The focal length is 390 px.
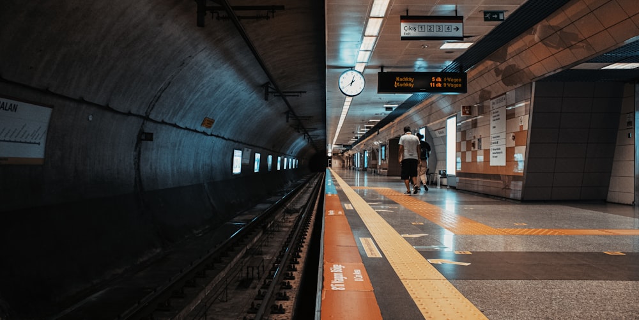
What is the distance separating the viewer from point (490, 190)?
11633mm

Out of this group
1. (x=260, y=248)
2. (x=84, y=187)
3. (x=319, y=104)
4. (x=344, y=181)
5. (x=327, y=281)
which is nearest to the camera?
(x=327, y=281)

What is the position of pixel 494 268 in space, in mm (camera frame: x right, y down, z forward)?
(1562, 971, 3514)

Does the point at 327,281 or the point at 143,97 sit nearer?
the point at 327,281

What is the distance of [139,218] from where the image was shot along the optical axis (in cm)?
609

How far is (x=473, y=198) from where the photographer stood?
10914 millimetres

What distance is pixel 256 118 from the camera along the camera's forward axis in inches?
527

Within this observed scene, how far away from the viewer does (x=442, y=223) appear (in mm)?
6074

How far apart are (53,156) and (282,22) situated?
14.5 ft

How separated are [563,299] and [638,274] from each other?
115 cm

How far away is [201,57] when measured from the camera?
6.55 metres

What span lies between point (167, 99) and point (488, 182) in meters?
9.31

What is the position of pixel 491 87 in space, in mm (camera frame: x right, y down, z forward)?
(4927, -2084, 11250)

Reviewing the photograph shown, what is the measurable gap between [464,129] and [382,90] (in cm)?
500

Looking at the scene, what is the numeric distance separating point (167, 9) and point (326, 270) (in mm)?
3724

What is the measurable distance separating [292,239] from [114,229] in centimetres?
296

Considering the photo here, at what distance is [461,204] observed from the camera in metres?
9.27

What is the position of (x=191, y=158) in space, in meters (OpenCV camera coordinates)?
(-2.90, -0.03, 8.91)

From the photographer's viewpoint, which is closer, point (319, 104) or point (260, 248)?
point (260, 248)

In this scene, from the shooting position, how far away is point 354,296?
2.78 metres

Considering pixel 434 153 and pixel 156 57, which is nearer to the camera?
pixel 156 57

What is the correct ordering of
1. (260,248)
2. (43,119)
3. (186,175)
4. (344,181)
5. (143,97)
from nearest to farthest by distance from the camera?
(43,119)
(143,97)
(260,248)
(186,175)
(344,181)

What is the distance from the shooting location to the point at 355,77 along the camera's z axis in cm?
1123
